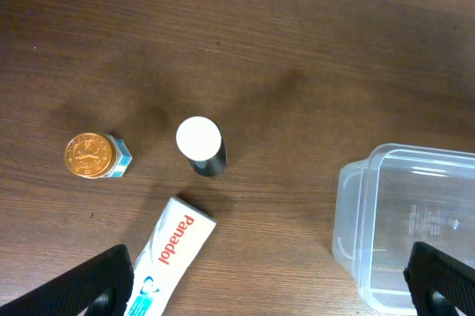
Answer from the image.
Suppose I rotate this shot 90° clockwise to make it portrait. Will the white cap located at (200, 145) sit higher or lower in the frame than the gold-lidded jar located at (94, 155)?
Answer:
lower
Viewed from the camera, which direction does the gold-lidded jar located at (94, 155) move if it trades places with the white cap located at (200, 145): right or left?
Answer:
right
